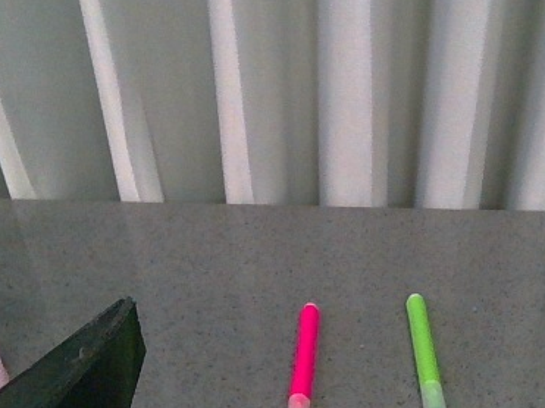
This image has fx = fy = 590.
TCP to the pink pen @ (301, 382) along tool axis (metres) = 0.215
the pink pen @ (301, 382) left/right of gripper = left
